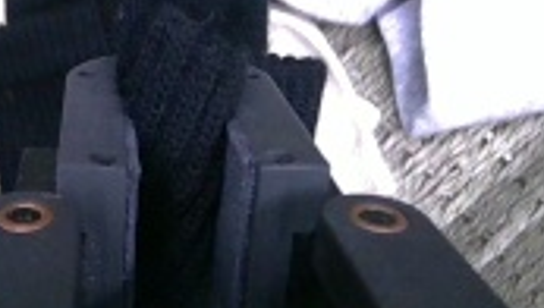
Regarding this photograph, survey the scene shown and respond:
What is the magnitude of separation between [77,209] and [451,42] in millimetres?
166

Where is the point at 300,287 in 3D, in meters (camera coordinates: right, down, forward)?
(0.003, 0.016, 0.088)

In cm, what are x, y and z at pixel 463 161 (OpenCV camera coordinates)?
(6.1, 0.2, 24.6)

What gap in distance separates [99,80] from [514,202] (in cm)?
18.0

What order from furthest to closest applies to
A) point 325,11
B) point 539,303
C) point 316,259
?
point 539,303
point 325,11
point 316,259

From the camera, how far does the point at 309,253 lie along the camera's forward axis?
8.6 cm

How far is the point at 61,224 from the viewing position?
2.86 inches

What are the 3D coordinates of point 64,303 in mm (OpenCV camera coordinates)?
(-19, 14, 61)

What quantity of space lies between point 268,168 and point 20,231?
0.100 ft

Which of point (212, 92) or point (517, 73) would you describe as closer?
point (212, 92)

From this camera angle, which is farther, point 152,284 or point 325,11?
point 325,11

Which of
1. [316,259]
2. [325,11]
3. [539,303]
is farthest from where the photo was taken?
[539,303]

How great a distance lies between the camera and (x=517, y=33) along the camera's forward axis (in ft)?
0.734

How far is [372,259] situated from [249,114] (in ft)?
0.098

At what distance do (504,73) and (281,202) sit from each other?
159 mm

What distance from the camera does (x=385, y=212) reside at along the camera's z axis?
0.084m

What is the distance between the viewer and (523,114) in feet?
0.826

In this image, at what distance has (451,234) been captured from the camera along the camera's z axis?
0.245 meters

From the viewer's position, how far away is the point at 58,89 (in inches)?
7.74

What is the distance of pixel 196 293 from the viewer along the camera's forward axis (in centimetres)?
9.9

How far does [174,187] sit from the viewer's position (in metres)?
0.095
